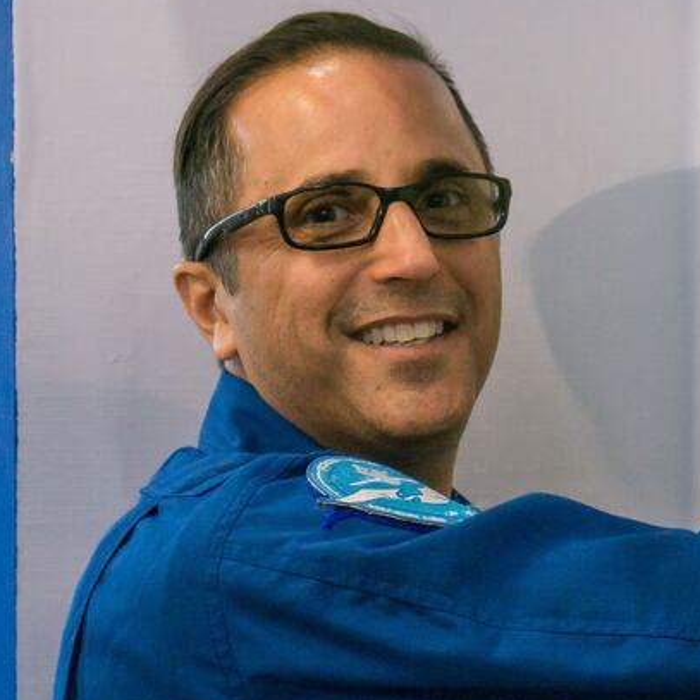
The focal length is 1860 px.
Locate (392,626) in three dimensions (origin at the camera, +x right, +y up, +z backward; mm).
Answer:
(24, -155, -1037)

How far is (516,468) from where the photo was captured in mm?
1689

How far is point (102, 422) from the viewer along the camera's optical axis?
1520 mm

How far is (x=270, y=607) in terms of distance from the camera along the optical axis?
1.07 meters

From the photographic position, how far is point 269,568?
1.07 metres

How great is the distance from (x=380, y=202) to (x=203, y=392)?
34 centimetres

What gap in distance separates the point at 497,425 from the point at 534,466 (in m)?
0.05

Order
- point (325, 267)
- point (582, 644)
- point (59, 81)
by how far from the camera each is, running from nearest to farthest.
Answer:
point (582, 644) → point (325, 267) → point (59, 81)

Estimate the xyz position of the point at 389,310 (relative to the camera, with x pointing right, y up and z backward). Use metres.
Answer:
(0.03, 0.03, -1.29)

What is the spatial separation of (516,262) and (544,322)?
0.06 metres

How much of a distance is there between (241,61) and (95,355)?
303 mm

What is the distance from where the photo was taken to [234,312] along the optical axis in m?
1.34

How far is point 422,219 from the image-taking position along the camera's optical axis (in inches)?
51.8

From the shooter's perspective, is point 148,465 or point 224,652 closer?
point 224,652

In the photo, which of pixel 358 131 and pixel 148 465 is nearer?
pixel 358 131

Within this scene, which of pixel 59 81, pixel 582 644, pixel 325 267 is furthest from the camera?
pixel 59 81

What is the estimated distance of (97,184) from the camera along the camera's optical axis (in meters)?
1.53

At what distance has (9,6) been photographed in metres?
1.51

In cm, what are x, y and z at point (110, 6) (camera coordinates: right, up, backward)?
(-19, 28, -154)

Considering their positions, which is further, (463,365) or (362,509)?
(463,365)

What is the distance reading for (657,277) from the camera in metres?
1.72

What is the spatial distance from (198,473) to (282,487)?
0.10 meters

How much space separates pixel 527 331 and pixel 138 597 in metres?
0.66
